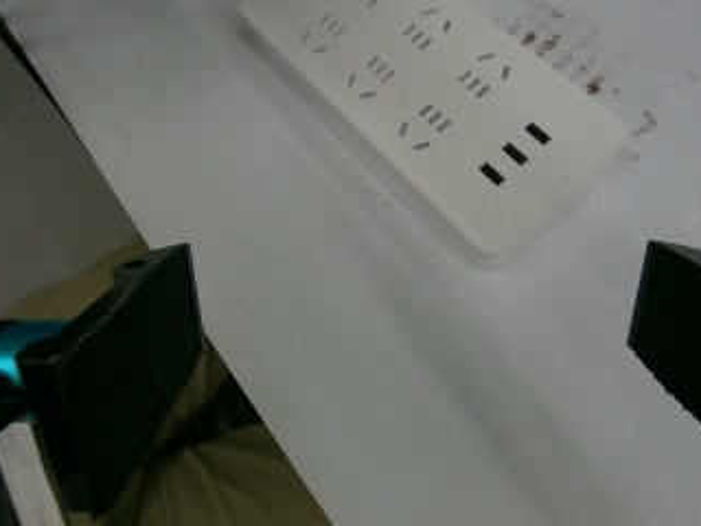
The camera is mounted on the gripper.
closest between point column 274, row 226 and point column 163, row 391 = Point column 163, row 391
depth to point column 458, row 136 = 223 millimeters
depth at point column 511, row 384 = 215 millimeters
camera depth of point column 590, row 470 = 198 millimeters
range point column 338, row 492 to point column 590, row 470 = 112 millimeters
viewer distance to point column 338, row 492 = 223 millimeters
